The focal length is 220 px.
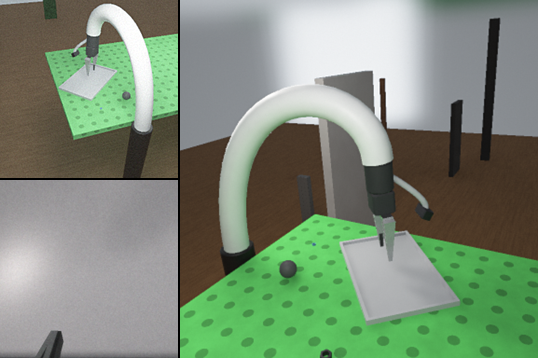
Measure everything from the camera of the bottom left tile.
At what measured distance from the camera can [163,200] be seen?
0.400 feet

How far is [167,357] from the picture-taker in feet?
0.63

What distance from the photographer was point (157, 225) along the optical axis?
0.428 feet

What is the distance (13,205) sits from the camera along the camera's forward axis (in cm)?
13.6

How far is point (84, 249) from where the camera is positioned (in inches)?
5.74

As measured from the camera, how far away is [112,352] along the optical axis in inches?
7.72

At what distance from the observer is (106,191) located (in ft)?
0.41

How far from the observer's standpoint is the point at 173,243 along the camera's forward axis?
5.33 inches

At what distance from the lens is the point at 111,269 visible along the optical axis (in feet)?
0.50
